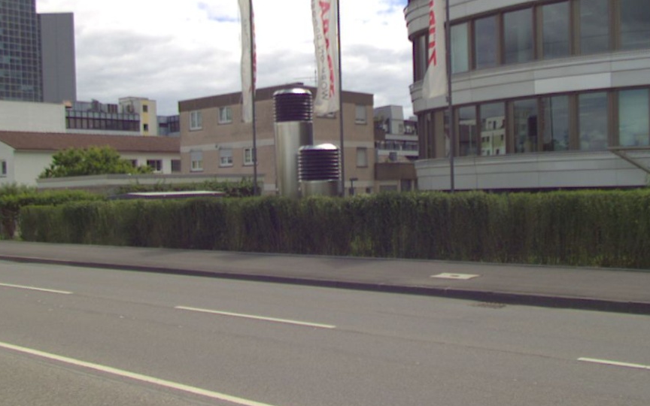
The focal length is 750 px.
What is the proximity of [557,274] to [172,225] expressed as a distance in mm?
12641

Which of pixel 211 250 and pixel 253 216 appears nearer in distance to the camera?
pixel 253 216

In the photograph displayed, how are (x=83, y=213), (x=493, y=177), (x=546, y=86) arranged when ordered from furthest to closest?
(x=493, y=177)
(x=546, y=86)
(x=83, y=213)

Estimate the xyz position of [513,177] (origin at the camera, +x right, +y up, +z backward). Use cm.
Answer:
(746, 98, -3039)

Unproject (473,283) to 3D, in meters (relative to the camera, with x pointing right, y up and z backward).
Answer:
(2.40, -1.26, -12.35)

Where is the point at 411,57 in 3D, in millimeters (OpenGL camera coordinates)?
(4040, 6647, -35530)

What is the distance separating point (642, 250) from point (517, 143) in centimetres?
1750

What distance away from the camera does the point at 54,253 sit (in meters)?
22.0

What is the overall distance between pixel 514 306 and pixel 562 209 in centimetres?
419

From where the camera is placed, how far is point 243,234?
20.6 metres

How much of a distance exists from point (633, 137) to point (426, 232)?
15006mm

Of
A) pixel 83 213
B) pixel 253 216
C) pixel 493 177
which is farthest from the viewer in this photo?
pixel 493 177

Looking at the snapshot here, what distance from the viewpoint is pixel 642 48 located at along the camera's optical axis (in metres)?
27.3

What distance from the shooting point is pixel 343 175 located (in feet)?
64.8

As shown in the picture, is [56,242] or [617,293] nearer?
[617,293]

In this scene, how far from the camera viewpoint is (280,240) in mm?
19483

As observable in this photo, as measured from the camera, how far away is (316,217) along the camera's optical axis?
18358mm

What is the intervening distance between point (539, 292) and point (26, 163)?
191 ft

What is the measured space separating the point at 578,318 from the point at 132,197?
21.4 meters

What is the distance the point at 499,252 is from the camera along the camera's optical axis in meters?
15.4

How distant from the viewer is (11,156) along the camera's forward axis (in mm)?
60980

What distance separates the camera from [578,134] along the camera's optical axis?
2896 centimetres
